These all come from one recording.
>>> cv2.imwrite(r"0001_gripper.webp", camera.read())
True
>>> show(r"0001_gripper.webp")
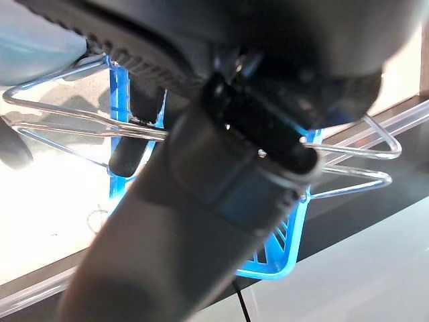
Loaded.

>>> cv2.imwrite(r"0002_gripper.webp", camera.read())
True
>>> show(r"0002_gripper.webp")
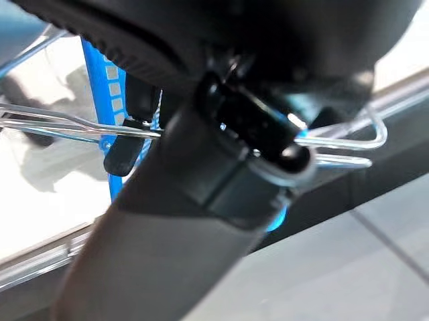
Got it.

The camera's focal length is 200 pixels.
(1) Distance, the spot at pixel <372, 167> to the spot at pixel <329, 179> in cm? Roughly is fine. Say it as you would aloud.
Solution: Thirteen centimetres
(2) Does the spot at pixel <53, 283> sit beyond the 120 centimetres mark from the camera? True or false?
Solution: False
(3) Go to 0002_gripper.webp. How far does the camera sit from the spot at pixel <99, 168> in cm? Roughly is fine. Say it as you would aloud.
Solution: Fifty-four centimetres
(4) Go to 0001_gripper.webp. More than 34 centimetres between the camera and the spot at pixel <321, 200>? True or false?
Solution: True
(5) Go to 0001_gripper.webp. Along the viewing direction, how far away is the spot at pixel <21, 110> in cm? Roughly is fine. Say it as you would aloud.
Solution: Forty centimetres
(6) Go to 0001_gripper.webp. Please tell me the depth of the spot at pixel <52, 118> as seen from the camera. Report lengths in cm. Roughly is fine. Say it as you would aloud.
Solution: Forty-two centimetres
